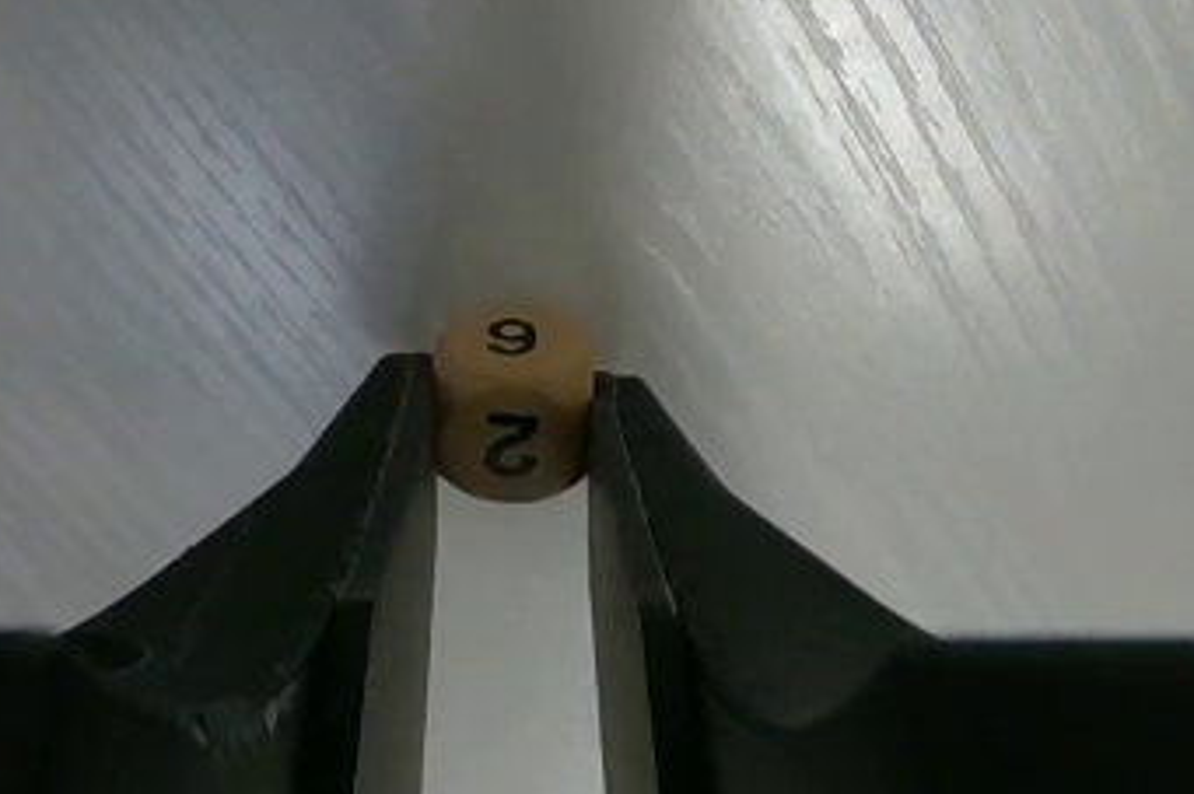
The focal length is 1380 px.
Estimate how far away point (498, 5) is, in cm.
13.7
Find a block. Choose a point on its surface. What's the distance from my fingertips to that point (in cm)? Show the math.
Where the fingertips would meet: pixel (503, 399), depth ≈ 14.9 cm
Block: pixel (516, 365), depth ≈ 14.0 cm
Forward = object depth - fingertip depth = 14.0 - 14.9 = -0.9 cm
Right of the fingertips ≈ 0.1 cm
Down from the fingertips ≈ -0.5 cm
Straight-line distance = √(forward² + right² + down²) = √((-0.9)² + 0.1² + (-0.5)²) = 1.0 cm
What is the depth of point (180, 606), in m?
0.082
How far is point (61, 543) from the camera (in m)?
0.163
